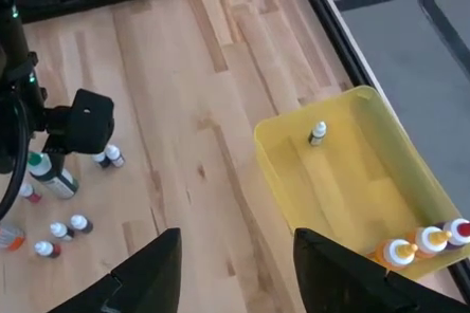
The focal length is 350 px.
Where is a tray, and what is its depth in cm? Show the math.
Position in the image: (358, 190)
Opposite edges: (278, 202), (414, 146)
Apparent size = √((414 - 278)² + (202 - 146)²) = 147 px
True size ≈ 20.1 cm
Distance from the camera = focal length · true size / apparent size = 350 · 20.1 / 147 = 47.9 cm
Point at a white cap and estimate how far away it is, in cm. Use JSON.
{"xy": [78, 221], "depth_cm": 44.6}
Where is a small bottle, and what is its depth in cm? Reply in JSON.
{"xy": [3, 237], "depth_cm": 43.1}
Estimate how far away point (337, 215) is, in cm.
48.1
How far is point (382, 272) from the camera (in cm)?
7.8
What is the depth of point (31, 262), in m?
0.464
